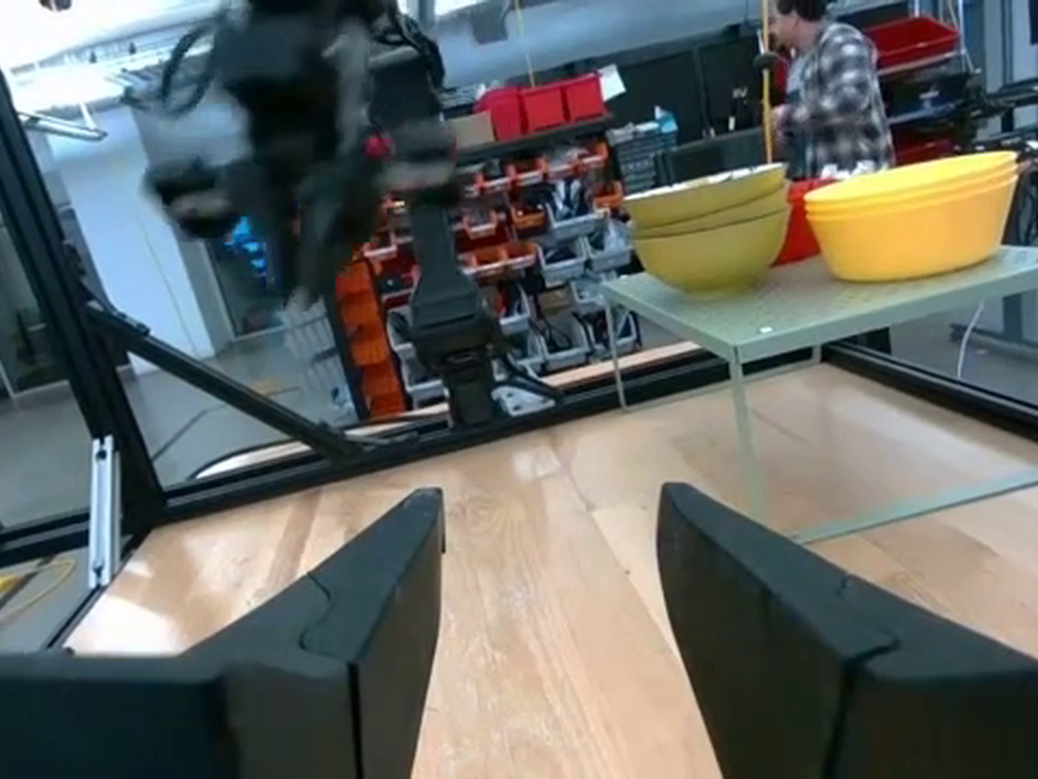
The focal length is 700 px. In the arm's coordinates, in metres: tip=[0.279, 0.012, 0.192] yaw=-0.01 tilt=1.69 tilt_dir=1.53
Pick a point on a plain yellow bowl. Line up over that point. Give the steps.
Plain yellow bowl: at (716, 260)
Spot straight below the gripper: below the image
Error right in the image ≈ 0.155 m
Error up in the image ≈ 0.392 m
Image right, in the arm's axes = (cos(yaw), sin(yaw)) = (cos(-0.01), sin(-0.01)) = (1.000, -0.010)
Image up, in the arm's axes = (-sin(yaw), cos(yaw)) = (0.010, 1.000)
Move = error right × image right + error up × image up = 0.155 × (1.000, -0.010) + 0.392 × (0.010, 1.000) = (0.159, 0.390) m
Goal = tip + move = (0.279, 0.012) + (0.159, 0.390) = (0.438, 0.402) m
Length of the move = √(0.159² + 0.390²) = 0.421 m
Lined up to begin with (within 0.02 m)? 0.421 ≥ 0.02, so no
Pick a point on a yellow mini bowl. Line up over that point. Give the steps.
Yellow mini bowl: at (928, 176)
Spot straight below the gripper: below the image
Error right in the image ≈ 0.261 m
Error up in the image ≈ 0.318 m
Image right, in the arm's axes = (cos(yaw), sin(yaw)) = (cos(-0.01), sin(-0.01)) = (1.000, -0.010)
Image up, in the arm's axes = (-sin(yaw), cos(yaw)) = (0.010, 1.000)
Move = error right × image right + error up × image up = 0.261 × (1.000, -0.010) + 0.318 × (0.010, 1.000) = (0.264, 0.315) m
Goal = tip + move = (0.279, 0.012) + (0.264, 0.315) = (0.543, 0.327) m
Length of the move = √(0.264² + 0.315²) = 0.411 m
Lined up to begin with (within 0.02 m)? 0.411 ≥ 0.02, so no
